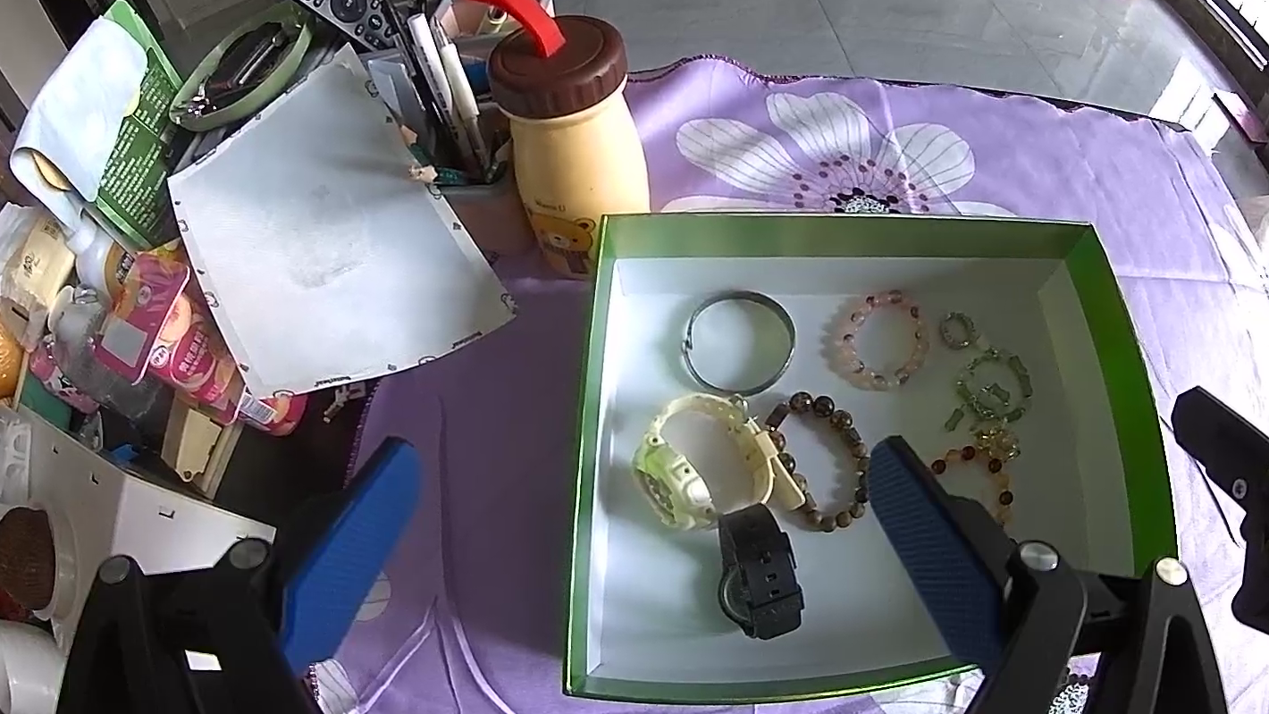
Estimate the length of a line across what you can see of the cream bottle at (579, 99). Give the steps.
Physical size: about 5.2 cm
Endpoints: (511, 123), (625, 84)
Size in the image = sqrt((625 - 511)^2 + (123 - 84)^2) = 120 px
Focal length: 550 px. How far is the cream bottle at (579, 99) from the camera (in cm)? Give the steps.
Depth = focal length * physical size / size in the image = 550 * 5.2 / 120 = 23.8 cm
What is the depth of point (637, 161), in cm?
27.4
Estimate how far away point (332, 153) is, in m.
0.275
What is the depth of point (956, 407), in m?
0.258
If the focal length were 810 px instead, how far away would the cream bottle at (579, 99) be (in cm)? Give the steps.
Depth = focal length * physical size / size in the image = 810 * 5.2 / 120 = 35.1 cm
